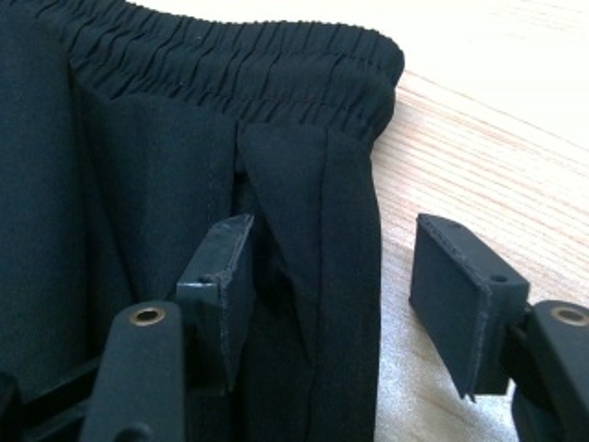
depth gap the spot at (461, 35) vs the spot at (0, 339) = 72 millimetres.
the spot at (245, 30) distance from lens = 152 millimetres.
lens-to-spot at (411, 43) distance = 158 millimetres.
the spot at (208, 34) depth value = 156 millimetres.
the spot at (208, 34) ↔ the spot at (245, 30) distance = 15 millimetres.
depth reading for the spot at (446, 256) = 79 millimetres.
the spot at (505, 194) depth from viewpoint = 126 millimetres.
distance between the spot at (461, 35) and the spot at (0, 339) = 177 millimetres.
